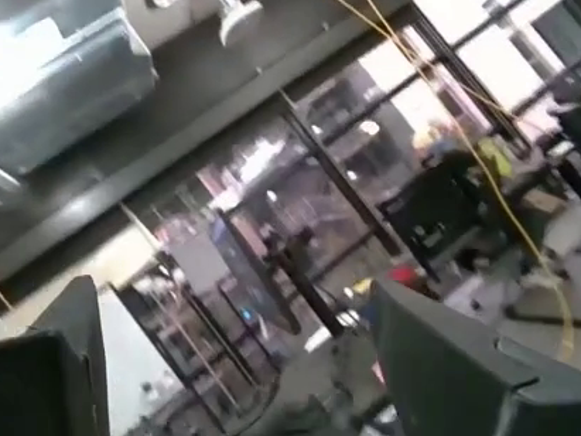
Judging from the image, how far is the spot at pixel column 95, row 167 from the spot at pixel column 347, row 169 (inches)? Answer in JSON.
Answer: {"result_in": 77.0}
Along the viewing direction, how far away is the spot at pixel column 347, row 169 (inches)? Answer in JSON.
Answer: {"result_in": 148.6}
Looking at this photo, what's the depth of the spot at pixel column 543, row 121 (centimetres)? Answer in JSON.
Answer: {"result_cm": 404.0}
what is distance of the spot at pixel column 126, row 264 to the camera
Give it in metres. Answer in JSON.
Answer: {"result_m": 3.284}
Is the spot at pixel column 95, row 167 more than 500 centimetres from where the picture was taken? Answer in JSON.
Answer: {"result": false}
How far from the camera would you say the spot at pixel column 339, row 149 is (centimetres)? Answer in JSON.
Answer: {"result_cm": 378.2}
